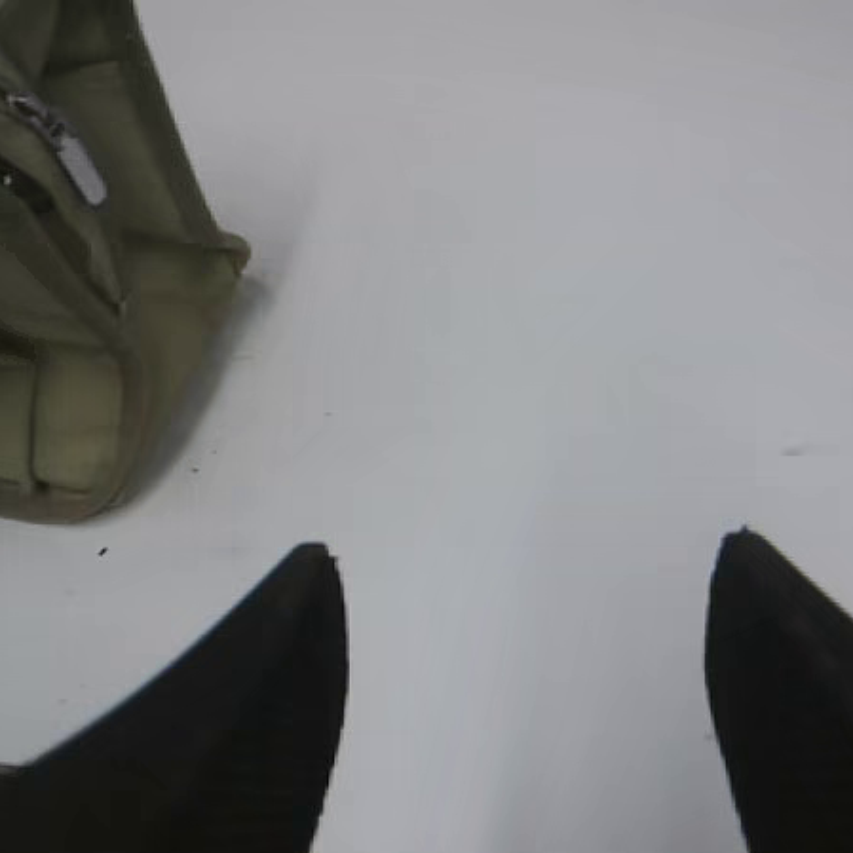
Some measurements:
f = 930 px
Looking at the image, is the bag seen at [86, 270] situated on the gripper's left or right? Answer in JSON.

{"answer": "left"}

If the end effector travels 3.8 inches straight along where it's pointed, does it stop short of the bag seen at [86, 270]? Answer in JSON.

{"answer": true}

